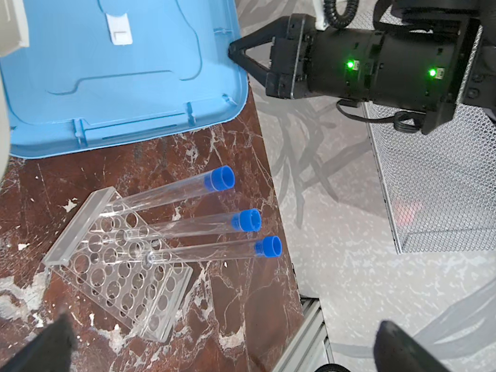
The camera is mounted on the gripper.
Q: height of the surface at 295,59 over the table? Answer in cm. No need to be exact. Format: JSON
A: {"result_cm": 20}
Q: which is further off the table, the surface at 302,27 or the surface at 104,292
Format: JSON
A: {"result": "surface at 302,27"}
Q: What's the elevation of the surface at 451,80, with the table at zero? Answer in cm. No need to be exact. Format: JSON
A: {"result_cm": 30}
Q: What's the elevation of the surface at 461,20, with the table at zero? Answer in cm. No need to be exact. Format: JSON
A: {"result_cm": 31}
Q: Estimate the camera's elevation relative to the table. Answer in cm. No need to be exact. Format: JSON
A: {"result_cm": 29}
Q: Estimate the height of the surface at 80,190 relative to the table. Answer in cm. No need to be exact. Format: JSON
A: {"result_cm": 0}
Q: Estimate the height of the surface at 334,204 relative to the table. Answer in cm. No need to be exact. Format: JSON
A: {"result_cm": 8}
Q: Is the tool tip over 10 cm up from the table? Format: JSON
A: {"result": true}
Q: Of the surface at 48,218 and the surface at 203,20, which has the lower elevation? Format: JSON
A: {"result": "surface at 48,218"}
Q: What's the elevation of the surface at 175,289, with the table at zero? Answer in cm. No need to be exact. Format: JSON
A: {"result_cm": 3}
